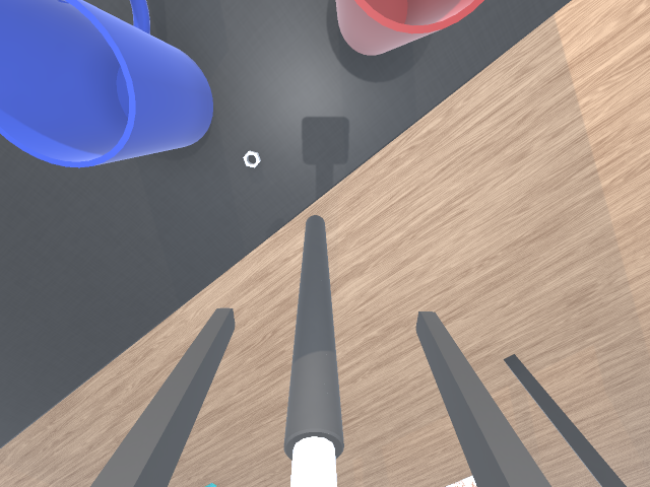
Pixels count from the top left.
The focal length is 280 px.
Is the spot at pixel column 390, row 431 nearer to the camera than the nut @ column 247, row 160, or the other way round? The nut @ column 247, row 160.
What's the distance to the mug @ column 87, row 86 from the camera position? Depth: 198 millimetres.
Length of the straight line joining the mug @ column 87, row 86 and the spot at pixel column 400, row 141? About 1109 millimetres, straight-line.
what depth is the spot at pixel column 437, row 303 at It's about 1493 millimetres away.
